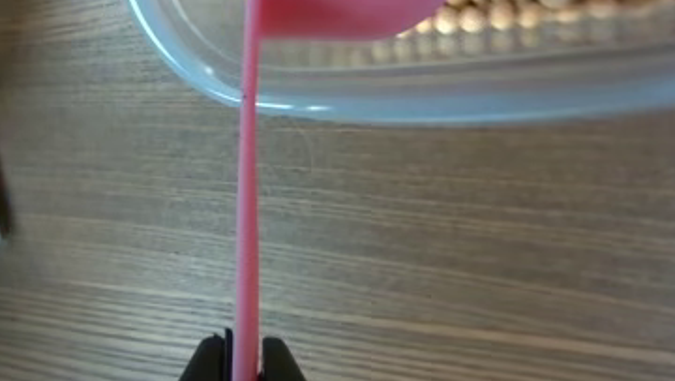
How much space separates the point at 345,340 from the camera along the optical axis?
0.252 m

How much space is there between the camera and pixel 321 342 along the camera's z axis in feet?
0.840

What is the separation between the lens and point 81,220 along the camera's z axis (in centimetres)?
27.4

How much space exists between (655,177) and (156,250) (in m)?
0.190

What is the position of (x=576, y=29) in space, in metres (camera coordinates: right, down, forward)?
(0.052, -0.036, 0.141)

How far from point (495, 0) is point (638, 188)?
0.268 feet

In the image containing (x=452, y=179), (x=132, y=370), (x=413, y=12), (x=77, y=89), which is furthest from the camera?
(x=132, y=370)

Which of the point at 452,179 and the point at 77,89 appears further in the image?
the point at 77,89

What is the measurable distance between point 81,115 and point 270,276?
0.107 meters

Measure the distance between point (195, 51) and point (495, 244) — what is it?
125 millimetres

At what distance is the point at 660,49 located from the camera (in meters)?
0.119

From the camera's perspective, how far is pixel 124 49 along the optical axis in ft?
0.753

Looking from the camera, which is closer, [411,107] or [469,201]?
[411,107]

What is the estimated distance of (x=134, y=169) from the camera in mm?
252

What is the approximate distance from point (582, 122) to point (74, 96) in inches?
7.63

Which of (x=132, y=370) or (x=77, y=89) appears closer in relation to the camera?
(x=77, y=89)

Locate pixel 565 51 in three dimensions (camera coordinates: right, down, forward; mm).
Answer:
(45, -28, 127)

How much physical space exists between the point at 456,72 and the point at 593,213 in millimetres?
96

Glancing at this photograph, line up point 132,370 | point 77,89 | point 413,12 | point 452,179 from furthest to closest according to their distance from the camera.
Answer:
point 132,370
point 77,89
point 452,179
point 413,12

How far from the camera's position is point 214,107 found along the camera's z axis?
22.8 cm

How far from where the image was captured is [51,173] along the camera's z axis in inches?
10.54

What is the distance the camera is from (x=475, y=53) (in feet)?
0.488

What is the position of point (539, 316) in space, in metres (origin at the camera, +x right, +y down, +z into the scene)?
(0.067, 0.042, 0.222)
